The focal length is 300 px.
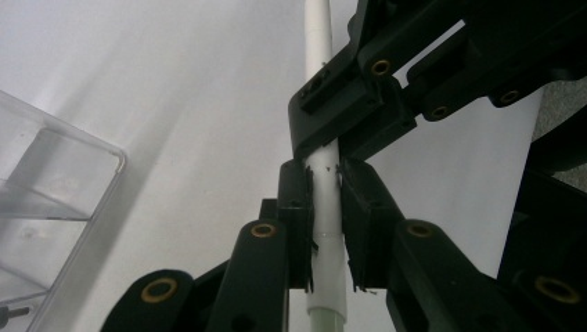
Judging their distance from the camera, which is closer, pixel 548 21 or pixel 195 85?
pixel 548 21

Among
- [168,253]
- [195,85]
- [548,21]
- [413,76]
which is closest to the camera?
[548,21]

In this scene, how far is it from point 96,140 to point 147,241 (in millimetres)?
71

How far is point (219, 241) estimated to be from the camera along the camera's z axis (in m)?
0.17

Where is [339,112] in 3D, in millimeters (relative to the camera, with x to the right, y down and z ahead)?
(14, -17, 93)

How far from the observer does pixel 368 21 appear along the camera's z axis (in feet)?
0.29

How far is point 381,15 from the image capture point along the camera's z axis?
0.09 metres

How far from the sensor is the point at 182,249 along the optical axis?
169 millimetres

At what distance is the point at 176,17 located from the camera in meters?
0.20

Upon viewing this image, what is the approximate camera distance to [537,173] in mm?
311

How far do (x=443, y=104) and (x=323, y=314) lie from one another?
0.250 ft

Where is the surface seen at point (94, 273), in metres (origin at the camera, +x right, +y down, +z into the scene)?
(-0.111, 0.060, 0.166)

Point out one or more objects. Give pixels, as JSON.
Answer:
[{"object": "slim white pen", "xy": [326, 208]}]

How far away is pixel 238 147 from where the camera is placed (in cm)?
18.2

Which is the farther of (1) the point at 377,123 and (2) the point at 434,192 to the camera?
(2) the point at 434,192

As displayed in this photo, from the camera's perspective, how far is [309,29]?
119 mm

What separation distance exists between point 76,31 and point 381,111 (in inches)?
8.22

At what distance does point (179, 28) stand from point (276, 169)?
0.12 meters
